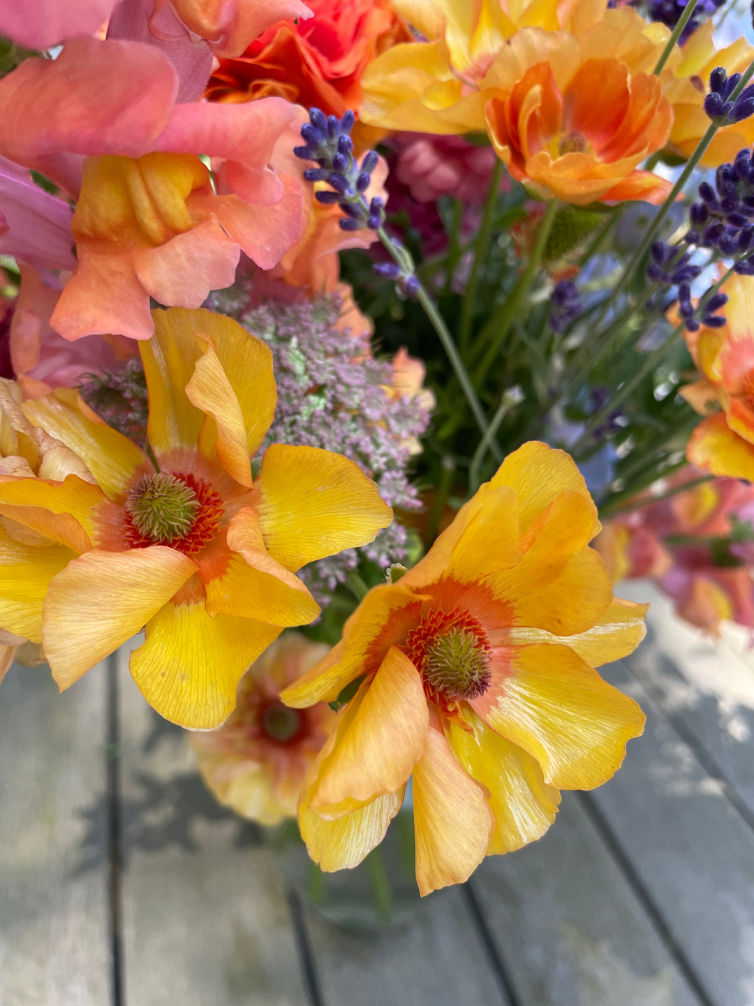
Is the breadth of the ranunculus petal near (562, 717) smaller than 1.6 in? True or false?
True
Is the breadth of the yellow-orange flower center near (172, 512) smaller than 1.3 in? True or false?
True
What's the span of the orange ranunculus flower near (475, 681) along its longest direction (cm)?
Estimated 6.9 cm.
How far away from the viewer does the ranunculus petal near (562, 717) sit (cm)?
Maybe 13.8 cm.
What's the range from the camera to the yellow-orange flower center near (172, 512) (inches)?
The yellow-orange flower center near (172, 512) sits about 5.6 in away.
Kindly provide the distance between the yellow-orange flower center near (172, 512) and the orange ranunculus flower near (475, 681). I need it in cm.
Roughly 5.7 cm in a straight line.
